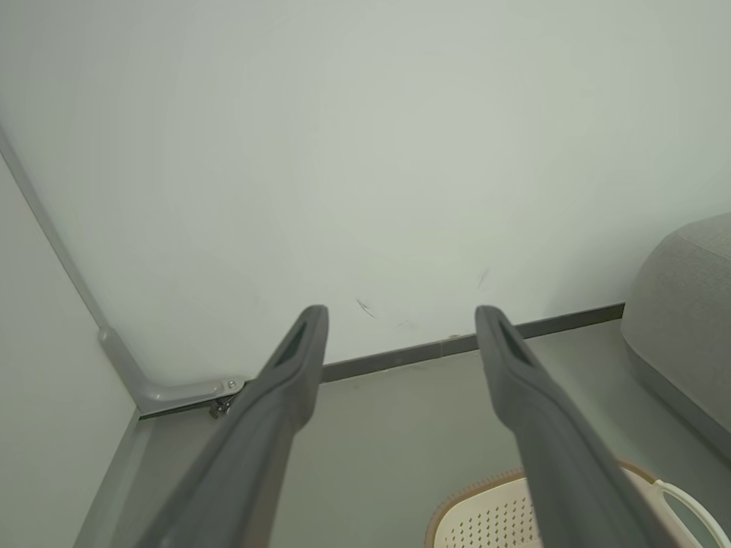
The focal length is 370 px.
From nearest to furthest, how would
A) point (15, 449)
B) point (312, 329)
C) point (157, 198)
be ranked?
point (312, 329), point (15, 449), point (157, 198)

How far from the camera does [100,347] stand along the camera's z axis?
2.468ft

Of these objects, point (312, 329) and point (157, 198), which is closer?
point (312, 329)

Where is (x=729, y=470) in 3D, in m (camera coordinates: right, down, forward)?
(0.622, 0.339, 0.525)

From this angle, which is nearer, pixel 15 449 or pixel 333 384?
pixel 15 449

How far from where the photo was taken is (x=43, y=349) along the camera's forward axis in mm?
620

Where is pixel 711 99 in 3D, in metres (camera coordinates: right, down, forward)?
(0.703, -0.362, 0.663)

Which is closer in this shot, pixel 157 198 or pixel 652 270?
pixel 652 270

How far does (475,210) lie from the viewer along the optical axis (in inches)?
29.55

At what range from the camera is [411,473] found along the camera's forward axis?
2.127ft

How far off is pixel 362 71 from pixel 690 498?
0.756m

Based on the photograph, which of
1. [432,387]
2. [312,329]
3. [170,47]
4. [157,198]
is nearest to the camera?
[312,329]

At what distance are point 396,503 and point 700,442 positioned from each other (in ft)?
1.871

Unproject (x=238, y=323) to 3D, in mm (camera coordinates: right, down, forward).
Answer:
(-269, 108, 821)

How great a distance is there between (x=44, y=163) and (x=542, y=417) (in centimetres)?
86.0

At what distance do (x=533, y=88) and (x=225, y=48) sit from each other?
20.79 inches

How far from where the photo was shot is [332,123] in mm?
667

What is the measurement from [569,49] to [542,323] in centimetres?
60.2

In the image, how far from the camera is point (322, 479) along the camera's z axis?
67.1 centimetres

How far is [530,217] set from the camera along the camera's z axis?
76.6 cm

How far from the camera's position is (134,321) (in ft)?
2.611

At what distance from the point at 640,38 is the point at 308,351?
0.862 meters

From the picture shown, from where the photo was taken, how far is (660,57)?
628 millimetres
